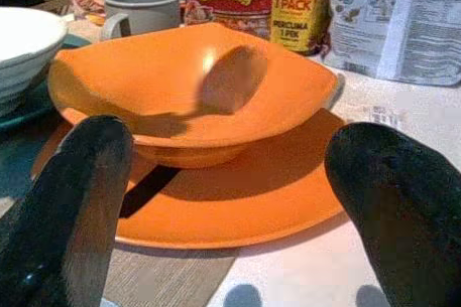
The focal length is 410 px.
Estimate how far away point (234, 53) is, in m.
0.354
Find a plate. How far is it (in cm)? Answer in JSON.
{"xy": [266, 195], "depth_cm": 25.6}
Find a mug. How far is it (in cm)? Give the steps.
Location: (140, 9)
Opposite edges: (107, 15), (178, 2)
Size in the image = sqrt((178 - 107)**2 + (15 - 2)**2) = 72 px
Actual size ~ 7.3 cm
Depth = focal length * actual size / size in the image = 410 * 7.3 / 72 = 41.6 cm
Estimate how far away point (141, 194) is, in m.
0.258
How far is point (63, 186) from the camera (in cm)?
7.0
